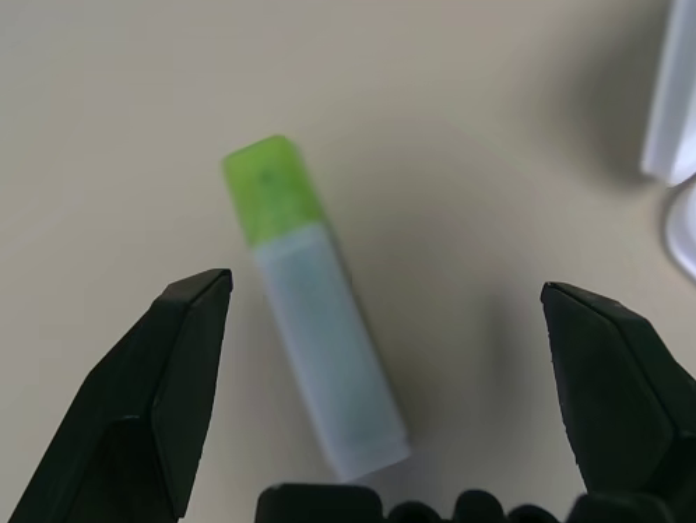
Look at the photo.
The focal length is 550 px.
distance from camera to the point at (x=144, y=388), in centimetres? 8.1 centimetres
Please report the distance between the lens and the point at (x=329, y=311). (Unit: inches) 6.8 inches
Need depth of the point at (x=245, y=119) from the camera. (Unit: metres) 0.199 metres
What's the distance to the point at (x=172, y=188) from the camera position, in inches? 7.8 inches
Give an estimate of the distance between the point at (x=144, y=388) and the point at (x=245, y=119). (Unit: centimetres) 13.7 centimetres
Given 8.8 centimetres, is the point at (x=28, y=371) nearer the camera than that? Nope
